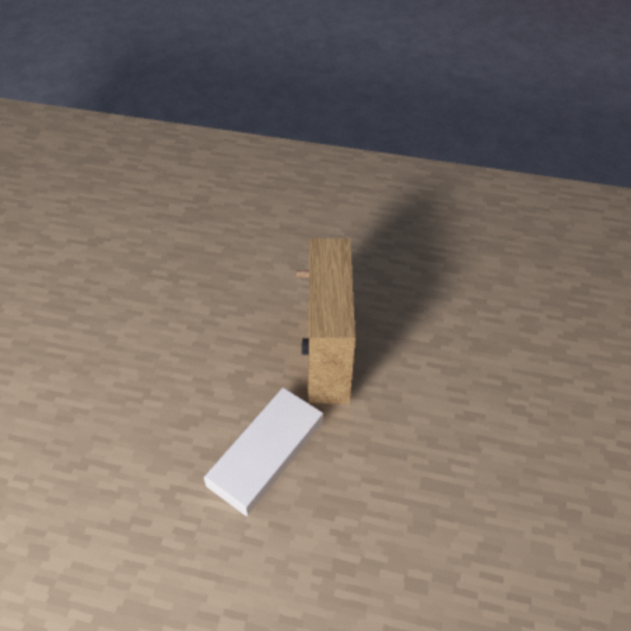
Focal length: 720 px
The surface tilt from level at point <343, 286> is 0°.
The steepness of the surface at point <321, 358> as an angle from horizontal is 90°.
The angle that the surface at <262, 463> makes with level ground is 0°.
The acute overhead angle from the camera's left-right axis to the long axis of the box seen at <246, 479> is 54°.
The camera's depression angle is 52°.
